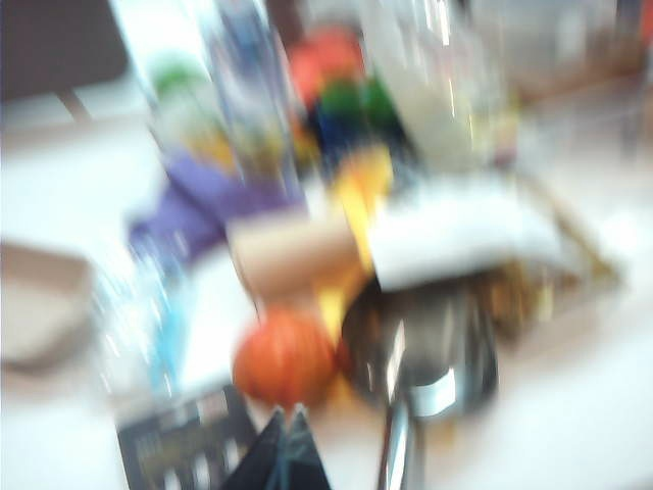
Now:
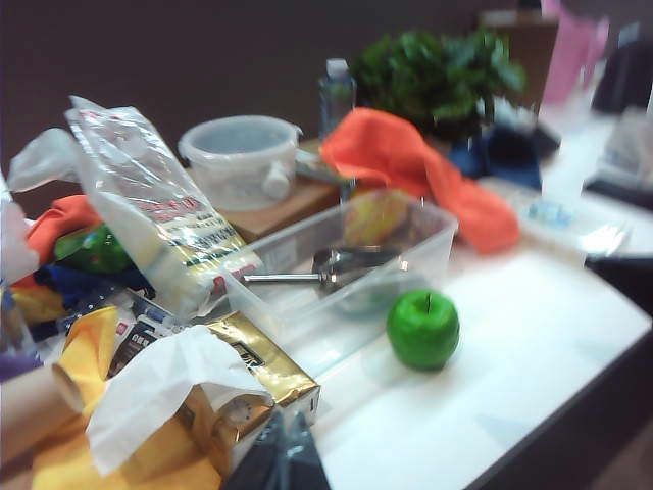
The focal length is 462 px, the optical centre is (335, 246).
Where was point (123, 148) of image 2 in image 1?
out of view
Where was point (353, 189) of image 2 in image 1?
out of view
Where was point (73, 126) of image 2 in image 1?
out of view
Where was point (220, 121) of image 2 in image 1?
out of view
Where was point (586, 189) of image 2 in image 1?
out of view
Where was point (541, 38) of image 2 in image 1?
out of view
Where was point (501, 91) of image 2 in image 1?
out of view
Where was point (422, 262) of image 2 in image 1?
out of view
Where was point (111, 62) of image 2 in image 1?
out of view
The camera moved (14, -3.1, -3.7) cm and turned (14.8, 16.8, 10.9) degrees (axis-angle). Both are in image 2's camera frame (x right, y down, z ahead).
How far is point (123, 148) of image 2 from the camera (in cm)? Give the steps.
In image 1: out of view, so can't triangulate
Depth ≈ 58.3 cm
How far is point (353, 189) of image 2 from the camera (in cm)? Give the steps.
In image 1: out of view, so can't triangulate
Depth ≈ 68.4 cm
